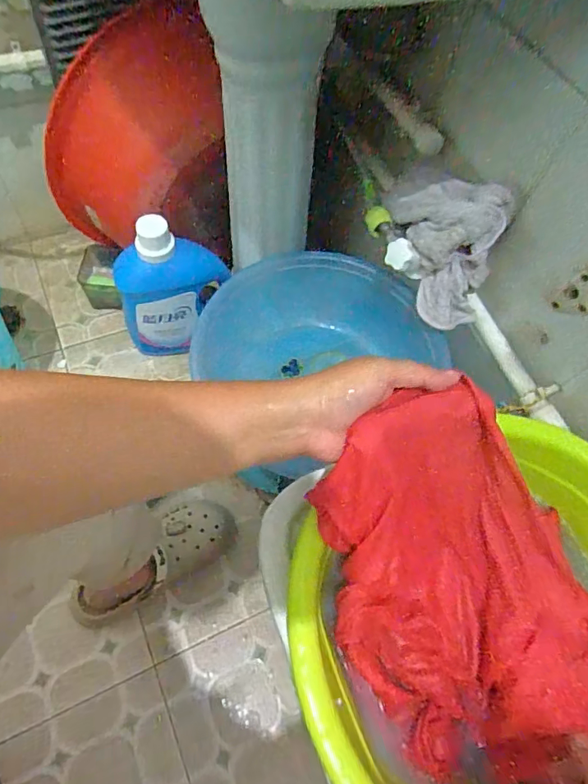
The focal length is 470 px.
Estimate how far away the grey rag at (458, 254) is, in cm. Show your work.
Edges: (449, 177), (449, 330)
Real size ≈ 19.0 cm
Size in pixels = 330 − 177 = 153 px
Distance from the camera = focal length × real size / size in pixels = 470 × 19.0 / 153 = 58.4 cm
